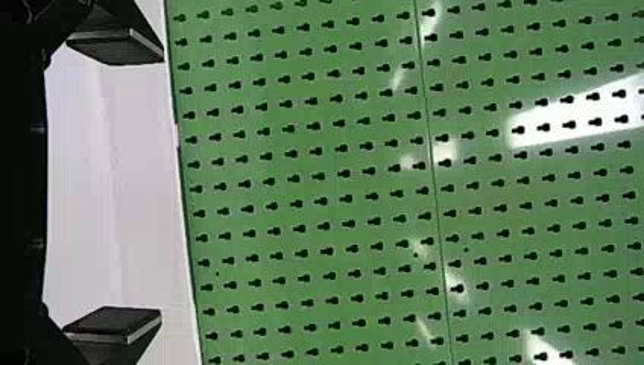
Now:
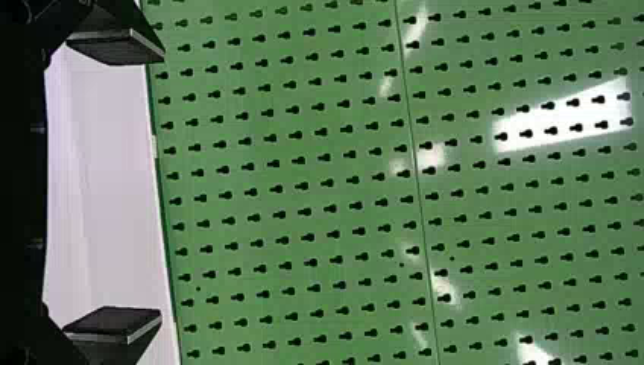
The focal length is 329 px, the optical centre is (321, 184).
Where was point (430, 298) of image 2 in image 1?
[443, 288]
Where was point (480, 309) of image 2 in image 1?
[493, 300]
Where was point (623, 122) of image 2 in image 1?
[643, 117]
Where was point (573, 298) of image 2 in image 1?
[587, 292]
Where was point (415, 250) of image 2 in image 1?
[429, 240]
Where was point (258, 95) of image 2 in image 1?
[278, 86]
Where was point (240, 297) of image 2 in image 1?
[257, 283]
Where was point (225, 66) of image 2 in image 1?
[245, 57]
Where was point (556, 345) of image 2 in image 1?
[568, 338]
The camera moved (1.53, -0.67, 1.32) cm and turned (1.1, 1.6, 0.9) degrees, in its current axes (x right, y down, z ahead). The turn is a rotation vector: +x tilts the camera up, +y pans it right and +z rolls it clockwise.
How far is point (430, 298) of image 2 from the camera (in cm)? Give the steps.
Match in image 1: (443, 288)
Lens distortion: small
Without the rotation = (443, 288) rotated by (-1.1, -1.6, -0.9) degrees = (435, 292)
Disparity in y = 292 - 298 = -6 px, too small to triangulate
Estimated depth ≈ 63.3 cm
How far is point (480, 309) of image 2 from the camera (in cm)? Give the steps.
Match in image 1: (493, 300)
Lens distortion: small
Without the rotation = (493, 300) rotated by (-1.1, -1.6, -0.9) degrees = (484, 303)
Disparity in y = 303 - 309 = -6 px, too small to triangulate
Estimated depth ≈ 63.2 cm
